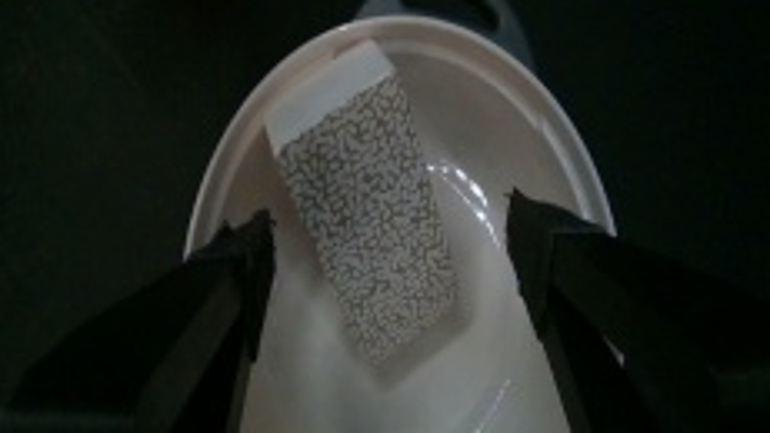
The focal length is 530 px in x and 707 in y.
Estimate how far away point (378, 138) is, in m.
0.139
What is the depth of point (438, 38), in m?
0.146
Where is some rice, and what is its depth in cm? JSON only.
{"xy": [371, 224], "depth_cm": 14.8}
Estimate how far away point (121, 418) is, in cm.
7.0
